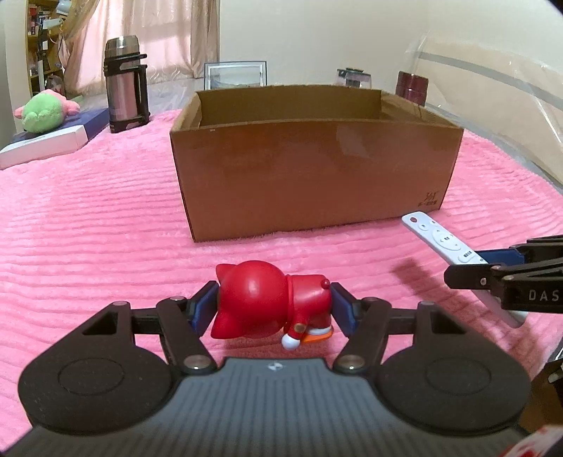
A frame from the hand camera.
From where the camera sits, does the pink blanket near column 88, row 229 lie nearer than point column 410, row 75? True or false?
True.
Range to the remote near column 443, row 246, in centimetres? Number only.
18.6
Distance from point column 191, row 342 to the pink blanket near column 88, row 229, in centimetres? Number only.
31.8
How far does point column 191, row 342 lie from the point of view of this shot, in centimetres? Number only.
6.9
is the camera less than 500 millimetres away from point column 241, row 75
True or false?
False.
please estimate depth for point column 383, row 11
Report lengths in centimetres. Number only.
113.6
